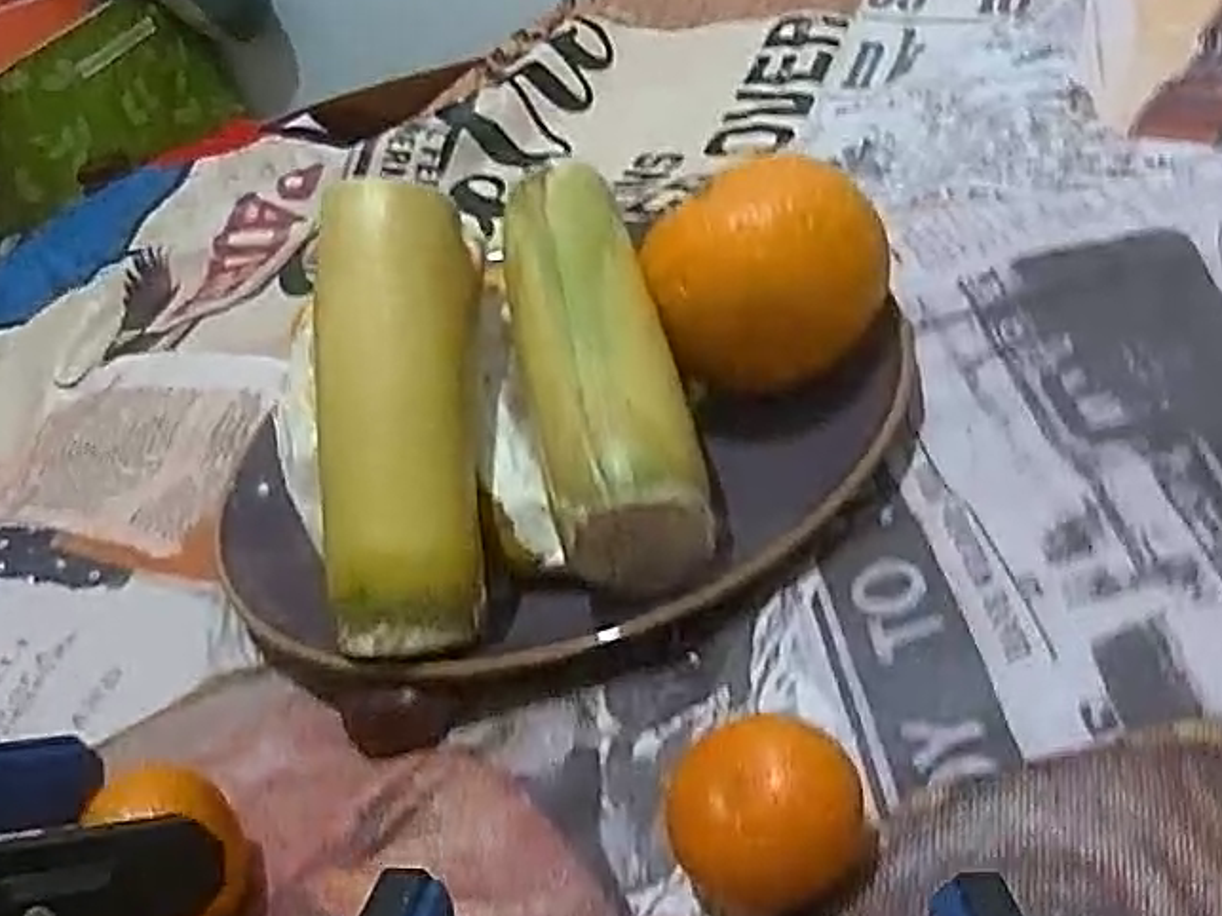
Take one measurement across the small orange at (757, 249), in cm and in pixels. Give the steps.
Physical span ≈ 5.5 cm
Edge pixels: (721, 175), (819, 373)
Span in pixels = √((819 - 721)² + (373 - 175)²) = 221 px
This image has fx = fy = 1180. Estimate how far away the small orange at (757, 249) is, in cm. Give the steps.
Distance = focal length · physical span / span in pixels = 1180 · 5.5 / 221 = 29.4 cm
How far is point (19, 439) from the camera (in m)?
0.466
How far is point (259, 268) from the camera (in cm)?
47.2
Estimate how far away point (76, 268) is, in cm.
98.2
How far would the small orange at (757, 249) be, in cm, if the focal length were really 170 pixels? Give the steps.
Distance = focal length · physical span / span in pixels = 170 · 5.5 / 221 = 4.2 cm
